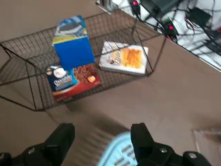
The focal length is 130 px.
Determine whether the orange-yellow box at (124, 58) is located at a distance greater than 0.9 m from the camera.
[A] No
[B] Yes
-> A
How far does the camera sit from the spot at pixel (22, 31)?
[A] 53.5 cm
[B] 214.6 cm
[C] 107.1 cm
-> A
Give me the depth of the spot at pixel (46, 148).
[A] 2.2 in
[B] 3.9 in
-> B
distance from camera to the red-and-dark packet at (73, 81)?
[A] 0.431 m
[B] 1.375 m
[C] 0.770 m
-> A
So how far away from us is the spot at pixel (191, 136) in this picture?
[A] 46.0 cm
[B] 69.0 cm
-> A
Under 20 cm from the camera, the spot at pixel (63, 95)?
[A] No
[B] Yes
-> A
